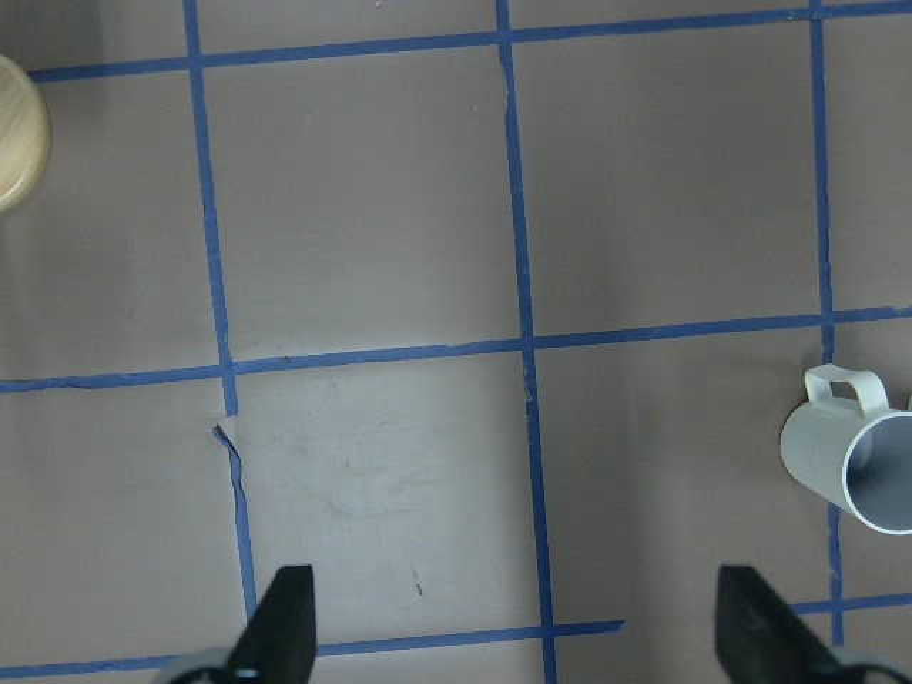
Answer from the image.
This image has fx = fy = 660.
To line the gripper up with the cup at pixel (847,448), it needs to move 24.7 centimetres to the right.
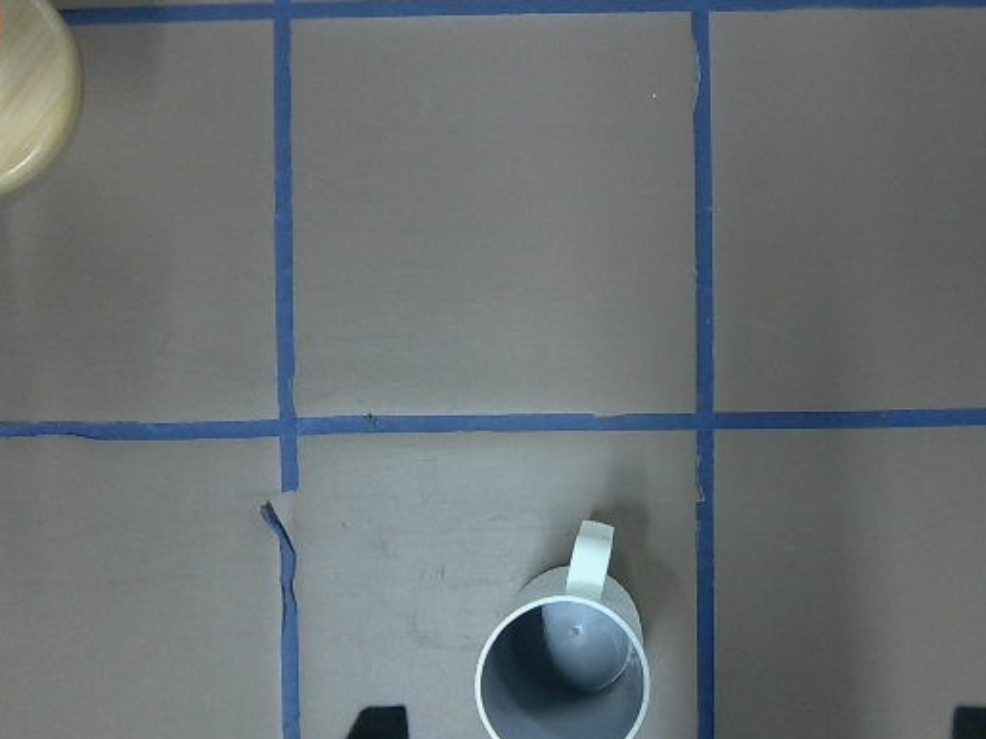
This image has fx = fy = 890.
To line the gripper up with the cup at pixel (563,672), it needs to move 3.9 centimetres to the left.
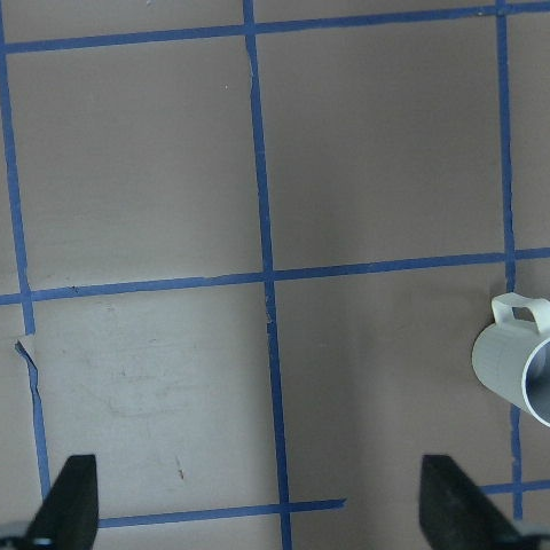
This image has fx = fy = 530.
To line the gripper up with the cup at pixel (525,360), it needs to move 24.7 centimetres to the right.
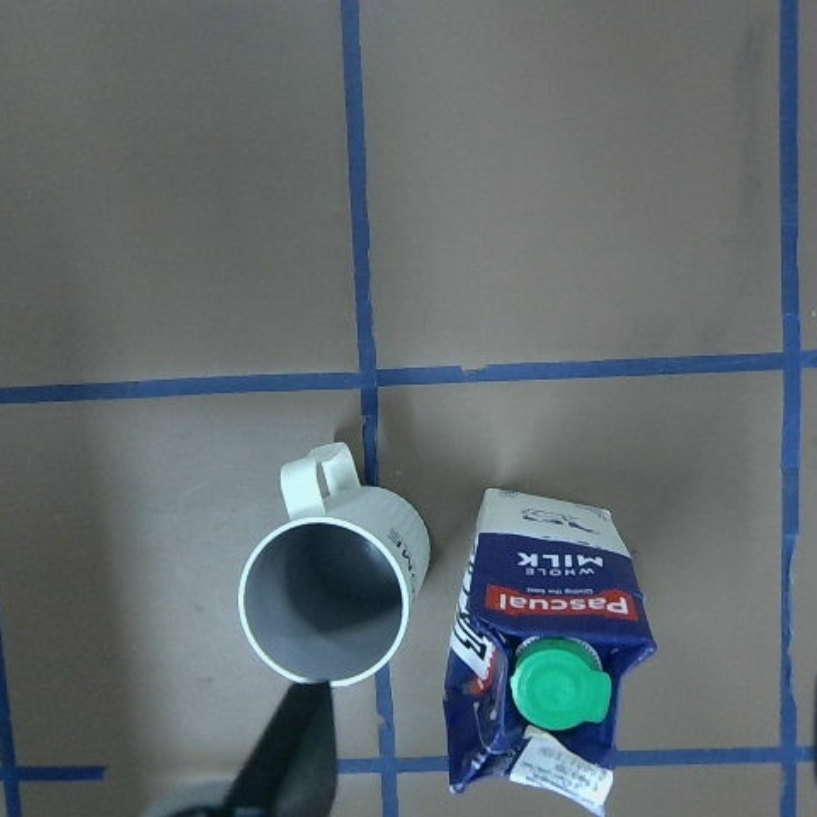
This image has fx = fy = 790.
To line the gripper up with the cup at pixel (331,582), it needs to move 11.9 centimetres to the left.
